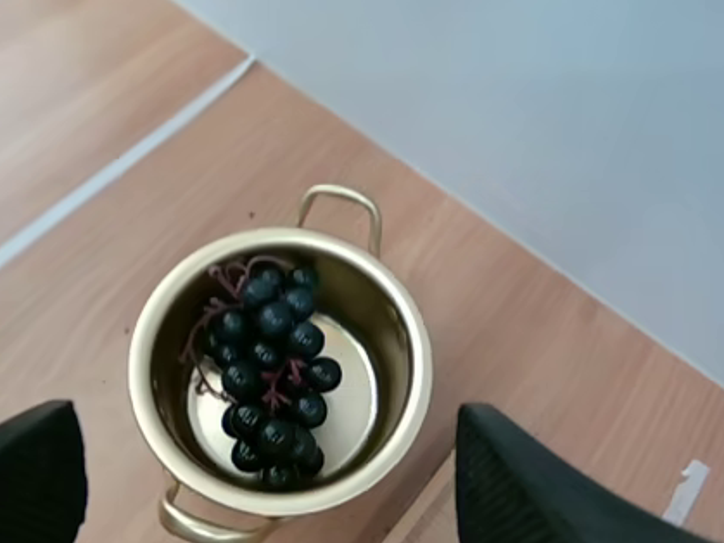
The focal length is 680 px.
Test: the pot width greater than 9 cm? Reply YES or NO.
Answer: YES
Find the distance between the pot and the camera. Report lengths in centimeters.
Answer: approximately 42.7 cm
